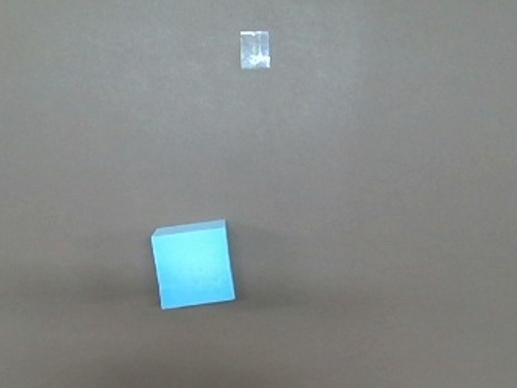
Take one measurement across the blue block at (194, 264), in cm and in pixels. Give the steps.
Physical size ~ 6.0 cm
Endpoints: (155, 269), (230, 260)
Size in pixels = sqrt((230 - 155)**2 + (269 - 260)**2) = 76 px
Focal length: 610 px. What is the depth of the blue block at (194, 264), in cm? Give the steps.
Depth = focal length * physical size / size in pixels = 610 * 6.0 / 76 = 48.2 cm
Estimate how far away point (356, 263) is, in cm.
54.8
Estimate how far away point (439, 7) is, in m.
0.503
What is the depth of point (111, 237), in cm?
54.4
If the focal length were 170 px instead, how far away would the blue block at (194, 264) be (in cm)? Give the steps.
Depth = focal length * physical size / size in pixels = 170 * 6.0 / 76 = 13.4 cm
